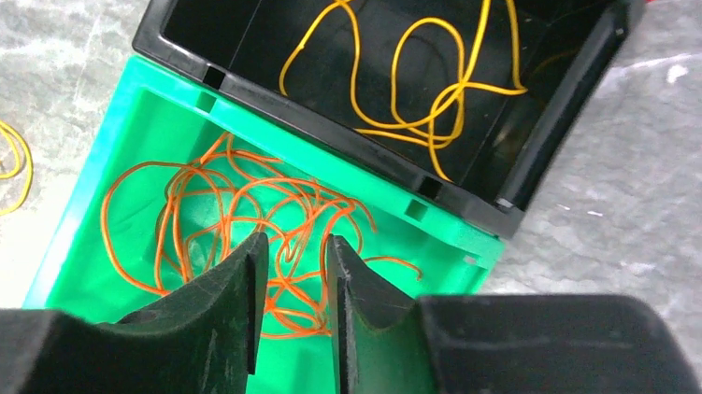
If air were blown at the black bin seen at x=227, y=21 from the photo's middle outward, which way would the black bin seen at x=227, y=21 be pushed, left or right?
Left
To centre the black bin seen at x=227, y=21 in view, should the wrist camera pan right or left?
Left
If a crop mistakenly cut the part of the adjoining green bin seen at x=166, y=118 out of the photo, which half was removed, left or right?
Left
